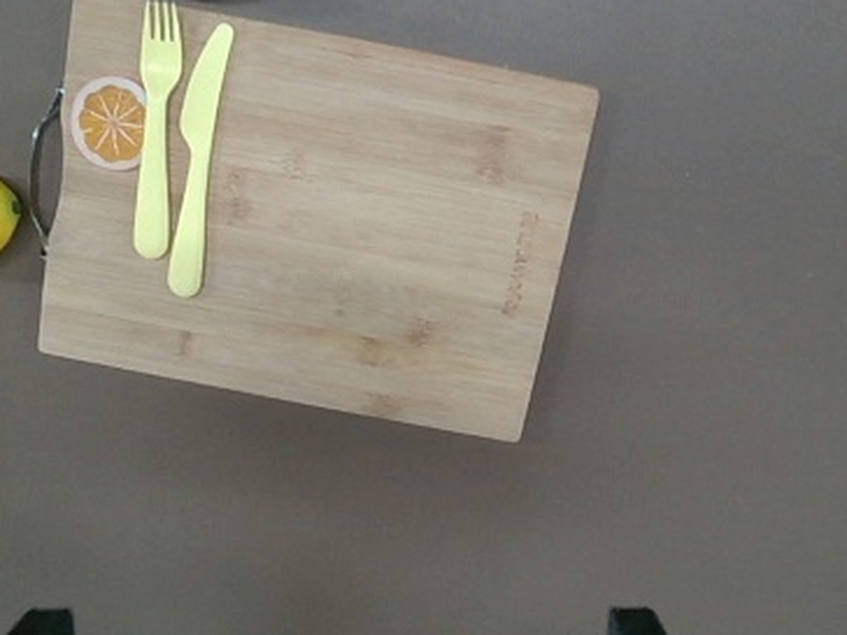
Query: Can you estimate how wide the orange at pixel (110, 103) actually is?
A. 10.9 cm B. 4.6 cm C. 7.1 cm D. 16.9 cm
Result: B. 4.6 cm
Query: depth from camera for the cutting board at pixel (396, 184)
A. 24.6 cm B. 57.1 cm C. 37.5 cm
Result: B. 57.1 cm
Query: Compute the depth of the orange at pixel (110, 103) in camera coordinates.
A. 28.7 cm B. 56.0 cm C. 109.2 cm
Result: B. 56.0 cm
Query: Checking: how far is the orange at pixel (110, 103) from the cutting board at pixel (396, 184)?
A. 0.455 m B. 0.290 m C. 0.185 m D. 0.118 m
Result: C. 0.185 m
